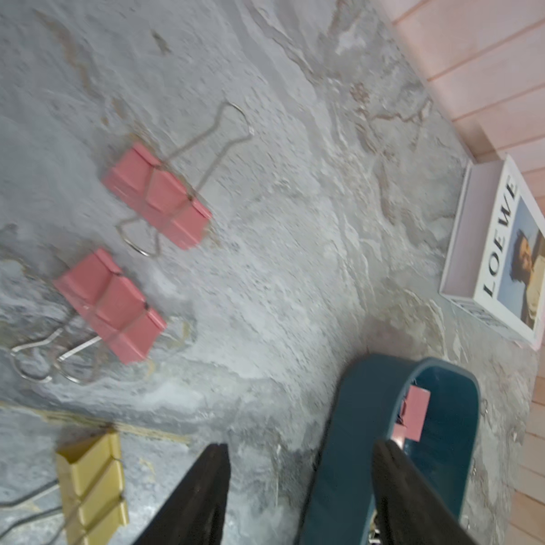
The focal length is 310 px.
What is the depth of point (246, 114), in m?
0.197
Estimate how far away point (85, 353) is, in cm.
15.3
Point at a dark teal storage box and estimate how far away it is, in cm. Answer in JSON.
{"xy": [379, 377], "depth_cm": 23.7}
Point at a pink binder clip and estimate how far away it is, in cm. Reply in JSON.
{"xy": [106, 299], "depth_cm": 14.3}
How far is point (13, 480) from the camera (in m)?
0.140
